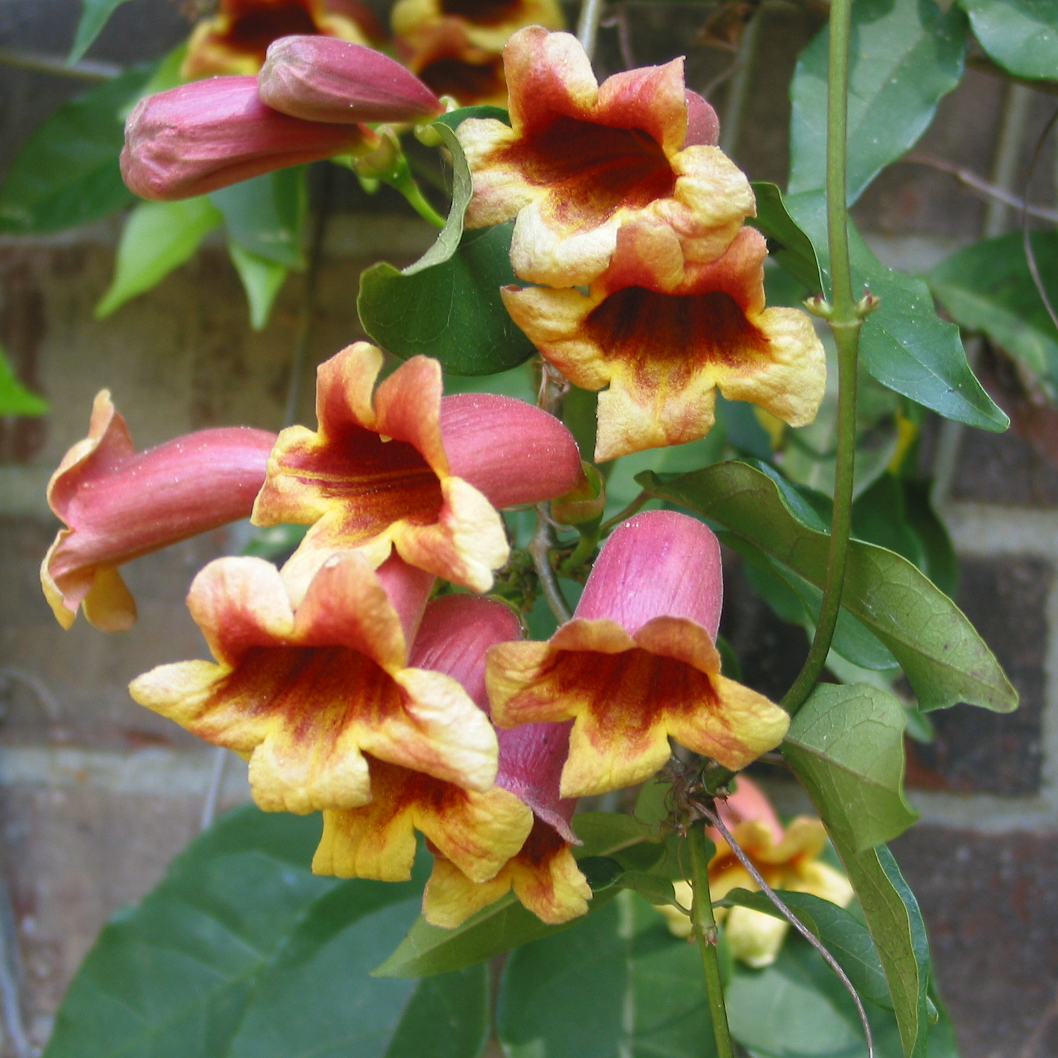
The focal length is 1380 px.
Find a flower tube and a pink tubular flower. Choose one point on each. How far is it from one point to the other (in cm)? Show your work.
Flower tube: pixel (320, 684), depth ≈ 18.6 cm
Pink tubular flower: pixel (412, 470), depth ≈ 19.8 cm
Gap in the image plane ≈ 3.1 cm
Depth gap = 19.8 − 18.6 = 1.2 cm
Distance = √(gap in the image plane² + depth gap²) = √(3.1² + 1.2²) = 3.3 cm
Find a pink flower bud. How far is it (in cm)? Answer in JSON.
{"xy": [219, 138], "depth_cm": 21.1}
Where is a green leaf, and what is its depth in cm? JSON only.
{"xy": [866, 584], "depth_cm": 19.6}
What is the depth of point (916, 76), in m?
0.235
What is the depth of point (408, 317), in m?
0.202
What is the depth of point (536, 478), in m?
0.197
